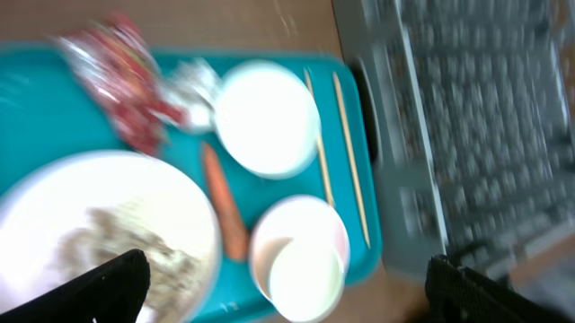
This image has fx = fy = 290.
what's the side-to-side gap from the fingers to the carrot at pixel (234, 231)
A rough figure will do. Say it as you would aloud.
left six centimetres
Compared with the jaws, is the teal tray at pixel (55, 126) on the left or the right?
left
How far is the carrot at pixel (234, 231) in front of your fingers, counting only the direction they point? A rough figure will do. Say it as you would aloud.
eighteen centimetres
